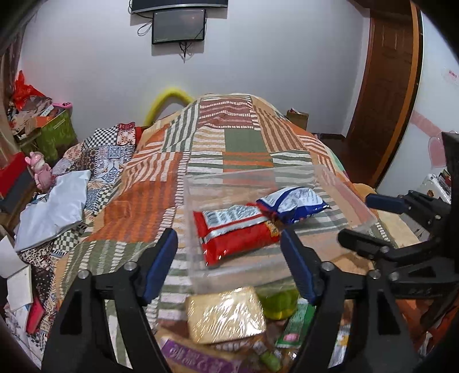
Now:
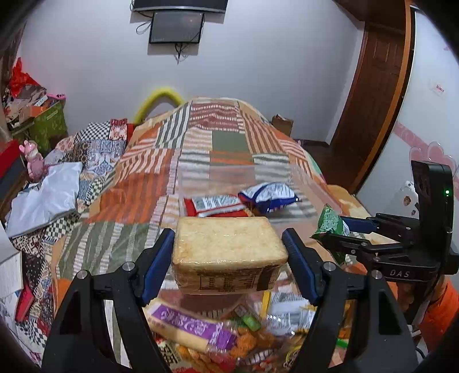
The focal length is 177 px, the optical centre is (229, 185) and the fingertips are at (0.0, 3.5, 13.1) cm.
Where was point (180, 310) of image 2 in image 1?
[190, 346]
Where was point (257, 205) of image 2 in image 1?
[280, 216]
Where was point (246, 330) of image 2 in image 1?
[265, 369]
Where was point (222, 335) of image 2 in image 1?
out of view
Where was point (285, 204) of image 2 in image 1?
[313, 213]
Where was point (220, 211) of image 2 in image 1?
[236, 227]
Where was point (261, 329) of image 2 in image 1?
[282, 368]
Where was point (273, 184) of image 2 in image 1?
[298, 189]
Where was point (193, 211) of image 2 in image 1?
[204, 228]
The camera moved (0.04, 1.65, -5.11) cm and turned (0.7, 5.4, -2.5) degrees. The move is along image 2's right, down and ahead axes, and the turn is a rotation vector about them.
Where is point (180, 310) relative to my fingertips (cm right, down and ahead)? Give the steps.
Same point in image 1: (190, 346)
Lens distortion: too large to triangulate
Depth ≈ 15.3 cm
Right of the camera ≈ -5.5 cm
Down from the camera ≈ 13.8 cm
From the fingertips = (right, down, depth) - fingertips = (-5.5, 13.8, 15.3) - (0.0, 3.5, 13.1) = (-5.5, 10.3, 2.2) cm
Between the fingers? no
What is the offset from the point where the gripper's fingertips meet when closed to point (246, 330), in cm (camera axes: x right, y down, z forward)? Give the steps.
Same point in image 1: (265, 369)
Lens distortion: too large to triangulate
Depth ≈ 14.5 cm
Right of the camera ≈ 1.8 cm
Down from the camera ≈ 16.1 cm
From the fingertips = (right, down, depth) - fingertips = (1.8, 16.1, 14.5) - (0.0, 3.5, 13.1) = (1.8, 12.6, 1.4) cm
Between the fingers? no
